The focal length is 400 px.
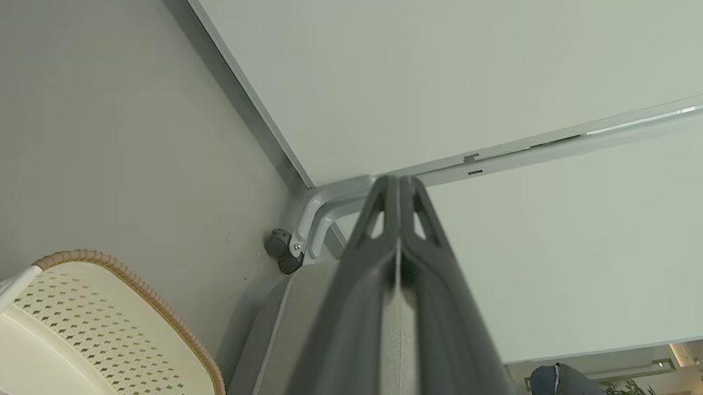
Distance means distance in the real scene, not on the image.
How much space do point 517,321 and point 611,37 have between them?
982mm

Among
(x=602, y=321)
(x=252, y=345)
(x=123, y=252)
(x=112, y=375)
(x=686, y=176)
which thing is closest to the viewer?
(x=112, y=375)

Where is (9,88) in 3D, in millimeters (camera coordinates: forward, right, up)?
(499, -420, 134)

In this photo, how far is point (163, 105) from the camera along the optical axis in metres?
0.72

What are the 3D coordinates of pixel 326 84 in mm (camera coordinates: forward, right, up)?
(824, -49, 238)

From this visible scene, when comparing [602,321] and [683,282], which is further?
[602,321]

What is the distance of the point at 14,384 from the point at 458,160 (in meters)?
0.83

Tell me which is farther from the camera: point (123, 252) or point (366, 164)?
point (366, 164)

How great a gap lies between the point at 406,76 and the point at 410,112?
85 mm

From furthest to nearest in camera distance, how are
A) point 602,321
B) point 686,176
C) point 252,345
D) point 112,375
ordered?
point 602,321, point 686,176, point 252,345, point 112,375

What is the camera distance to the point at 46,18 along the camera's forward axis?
553mm

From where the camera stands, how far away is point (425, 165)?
3.080 ft

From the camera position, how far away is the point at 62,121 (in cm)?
55.4

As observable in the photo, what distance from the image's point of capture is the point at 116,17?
2.159ft

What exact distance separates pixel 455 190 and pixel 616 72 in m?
0.43

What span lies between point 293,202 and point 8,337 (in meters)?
0.67

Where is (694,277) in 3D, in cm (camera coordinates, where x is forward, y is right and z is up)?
(108.8, 101.2, -24.0)

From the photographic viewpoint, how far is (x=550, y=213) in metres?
0.99

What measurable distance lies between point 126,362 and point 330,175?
0.59 meters

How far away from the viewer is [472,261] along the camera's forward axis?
114.9 centimetres

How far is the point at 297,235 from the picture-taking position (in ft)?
3.06

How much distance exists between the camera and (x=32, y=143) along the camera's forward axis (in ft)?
1.69

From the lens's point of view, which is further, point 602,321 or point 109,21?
point 602,321
